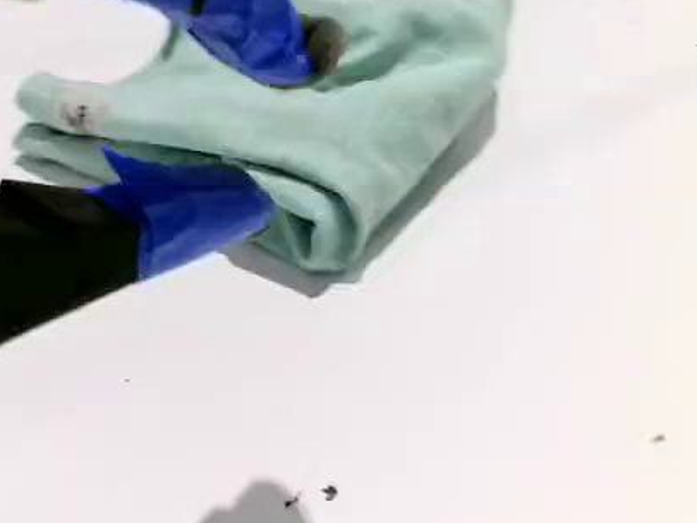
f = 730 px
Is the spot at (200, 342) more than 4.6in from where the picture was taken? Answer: yep
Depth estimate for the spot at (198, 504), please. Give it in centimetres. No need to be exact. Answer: approx. 13cm
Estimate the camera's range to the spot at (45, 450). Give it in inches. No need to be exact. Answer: approx. 6in
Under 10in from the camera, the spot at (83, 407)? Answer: yep
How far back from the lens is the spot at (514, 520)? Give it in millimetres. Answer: approx. 125mm
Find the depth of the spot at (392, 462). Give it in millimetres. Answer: approx. 134mm
